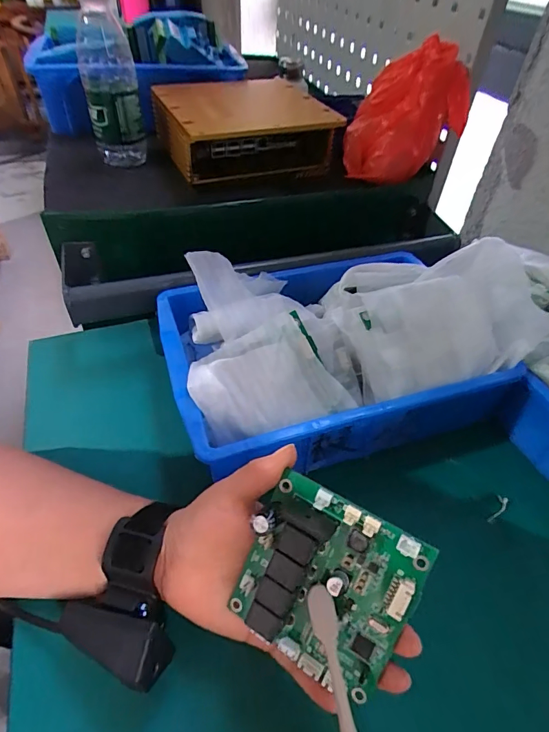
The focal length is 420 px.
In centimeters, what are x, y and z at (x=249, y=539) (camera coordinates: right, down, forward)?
(-1.5, 10.3, 24.8)

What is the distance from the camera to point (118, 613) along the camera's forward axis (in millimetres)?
254

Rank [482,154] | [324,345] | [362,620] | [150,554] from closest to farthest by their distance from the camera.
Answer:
1. [362,620]
2. [150,554]
3. [324,345]
4. [482,154]

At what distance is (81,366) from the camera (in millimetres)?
468

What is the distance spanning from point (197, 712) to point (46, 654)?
0.105m

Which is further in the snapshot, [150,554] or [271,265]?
[271,265]

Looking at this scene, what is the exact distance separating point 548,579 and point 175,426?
333 mm

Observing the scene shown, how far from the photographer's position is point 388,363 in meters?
0.345

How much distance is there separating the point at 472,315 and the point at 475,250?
9.3cm

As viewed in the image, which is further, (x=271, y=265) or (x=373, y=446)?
(x=271, y=265)

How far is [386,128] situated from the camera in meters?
0.464

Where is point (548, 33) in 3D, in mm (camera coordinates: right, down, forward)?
(284, -344, 436)

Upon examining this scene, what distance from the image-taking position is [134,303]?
1.392ft

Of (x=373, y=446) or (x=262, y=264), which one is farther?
(x=262, y=264)

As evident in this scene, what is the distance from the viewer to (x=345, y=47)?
64.5 centimetres

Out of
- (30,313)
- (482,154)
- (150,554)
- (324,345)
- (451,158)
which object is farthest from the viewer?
(30,313)

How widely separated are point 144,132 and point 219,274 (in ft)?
0.917

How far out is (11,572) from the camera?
0.273 m

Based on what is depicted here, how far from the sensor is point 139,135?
1.597ft

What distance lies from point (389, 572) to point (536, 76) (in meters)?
0.540

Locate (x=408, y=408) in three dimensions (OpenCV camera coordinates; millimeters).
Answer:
(108, 34, 339)

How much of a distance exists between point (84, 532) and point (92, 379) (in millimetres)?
217

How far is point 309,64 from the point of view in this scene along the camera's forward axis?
755 mm
